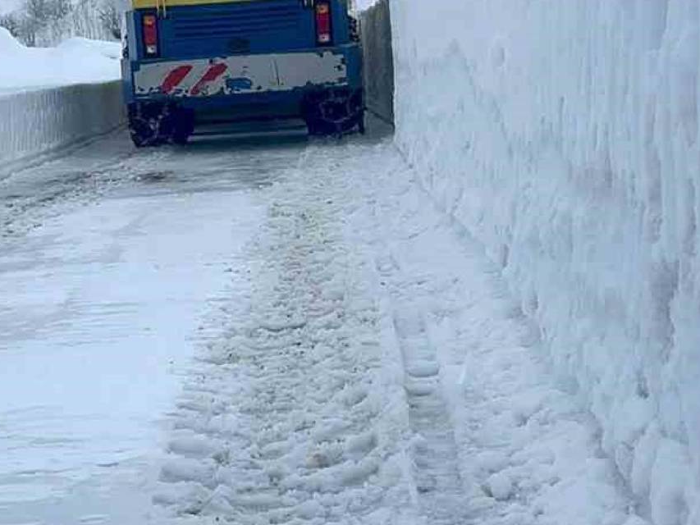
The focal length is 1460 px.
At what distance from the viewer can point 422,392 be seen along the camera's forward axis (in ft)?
17.8

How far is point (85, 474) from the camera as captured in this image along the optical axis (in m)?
4.64

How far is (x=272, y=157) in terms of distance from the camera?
51.2ft

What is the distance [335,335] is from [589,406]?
6.36 feet

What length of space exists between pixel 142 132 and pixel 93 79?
74.6 feet

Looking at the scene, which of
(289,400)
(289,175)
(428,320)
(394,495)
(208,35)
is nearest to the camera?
(394,495)

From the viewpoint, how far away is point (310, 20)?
653 inches

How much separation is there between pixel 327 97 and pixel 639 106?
42.5 feet

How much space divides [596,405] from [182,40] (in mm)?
12828

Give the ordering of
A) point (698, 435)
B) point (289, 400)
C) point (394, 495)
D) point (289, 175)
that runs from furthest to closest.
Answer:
1. point (289, 175)
2. point (289, 400)
3. point (394, 495)
4. point (698, 435)

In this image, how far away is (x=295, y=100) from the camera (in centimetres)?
1696

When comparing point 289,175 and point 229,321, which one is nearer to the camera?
point 229,321

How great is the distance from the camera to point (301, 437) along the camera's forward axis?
16.2ft

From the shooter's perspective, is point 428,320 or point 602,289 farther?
point 428,320

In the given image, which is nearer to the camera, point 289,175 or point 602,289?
point 602,289

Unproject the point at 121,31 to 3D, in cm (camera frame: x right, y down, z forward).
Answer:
(-276, -280, 1759)

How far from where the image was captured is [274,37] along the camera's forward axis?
1657cm

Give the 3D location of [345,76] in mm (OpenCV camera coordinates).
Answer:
(-47, -2091, 16418)

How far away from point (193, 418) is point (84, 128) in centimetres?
1701

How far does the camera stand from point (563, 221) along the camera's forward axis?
5.12m

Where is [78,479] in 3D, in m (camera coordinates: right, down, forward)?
(-0.86, 0.69, 4.59)

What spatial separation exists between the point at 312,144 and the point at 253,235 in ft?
24.7

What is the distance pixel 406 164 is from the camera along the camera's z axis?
41.8 feet
